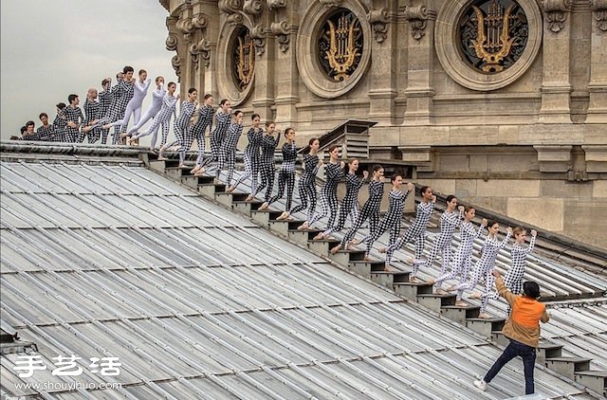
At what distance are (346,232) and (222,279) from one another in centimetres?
493

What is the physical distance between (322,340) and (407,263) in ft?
20.2

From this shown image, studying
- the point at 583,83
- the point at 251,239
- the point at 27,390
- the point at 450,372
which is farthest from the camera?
the point at 583,83

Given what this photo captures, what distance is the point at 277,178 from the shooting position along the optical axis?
28.2 metres

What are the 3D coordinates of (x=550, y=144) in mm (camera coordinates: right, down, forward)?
(5307, -1192, 31562)

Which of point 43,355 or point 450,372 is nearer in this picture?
point 43,355

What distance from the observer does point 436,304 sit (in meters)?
23.2

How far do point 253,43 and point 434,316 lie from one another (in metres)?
15.6

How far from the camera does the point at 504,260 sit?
94.6ft

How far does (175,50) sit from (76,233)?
847 inches

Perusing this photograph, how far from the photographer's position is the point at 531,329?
1991 cm

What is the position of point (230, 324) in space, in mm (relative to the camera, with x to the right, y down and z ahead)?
(-956, 1643, 19359)

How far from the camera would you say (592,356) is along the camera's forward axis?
23.4 meters

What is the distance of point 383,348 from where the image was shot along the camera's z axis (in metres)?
20.2

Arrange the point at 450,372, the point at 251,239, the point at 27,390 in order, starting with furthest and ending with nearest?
1. the point at 251,239
2. the point at 450,372
3. the point at 27,390

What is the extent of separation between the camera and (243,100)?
37.5 metres

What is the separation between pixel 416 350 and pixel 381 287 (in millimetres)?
3098

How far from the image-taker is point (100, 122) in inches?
1154

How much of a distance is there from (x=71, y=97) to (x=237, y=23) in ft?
26.7

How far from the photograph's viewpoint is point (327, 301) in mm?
21719

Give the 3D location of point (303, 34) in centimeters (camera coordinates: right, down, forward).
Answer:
(-1, -400, 3553)

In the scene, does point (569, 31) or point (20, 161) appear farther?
point (569, 31)
